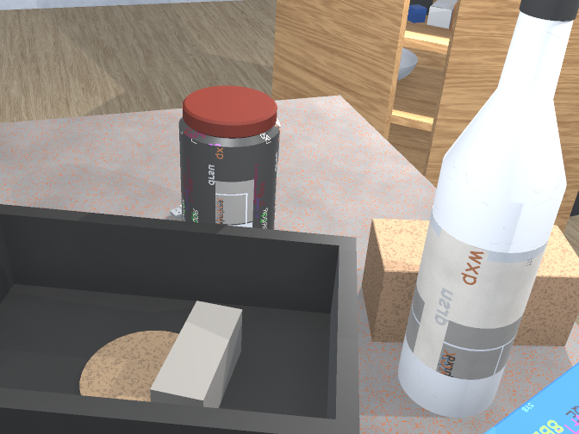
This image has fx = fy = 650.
<question>What's the camera depth reading for the block at (201, 358)?
Options: 647 mm | 441 mm</question>
<answer>441 mm</answer>
<question>Depth of the jar at (229, 157) from the viewer?
Options: 2484 mm | 903 mm | 1498 mm | 545 mm</question>
<answer>545 mm</answer>
<question>Give me the range from the camera to pixel (461, 140).
Options: 395 mm | 225 mm</question>
<answer>395 mm</answer>
<question>The bottle at (489, 226) closer than pixel (233, 304)?
Options: No | Yes</question>
<answer>Yes</answer>
<question>checking depth order, pixel (537, 428) or pixel (115, 71) nearer the camera?
Options: pixel (537, 428) | pixel (115, 71)</question>
<answer>pixel (537, 428)</answer>
<question>what is the distance from camera to pixel (452, 129) minus the distance to pixel (455, 401)
Options: 1328 mm | 648 mm | 2721 mm | 5577 mm</question>
<answer>648 mm</answer>
<question>camera to pixel (103, 275) distance pls
Options: 265 mm | 1154 mm | 2411 mm | 553 mm</question>
<answer>553 mm</answer>
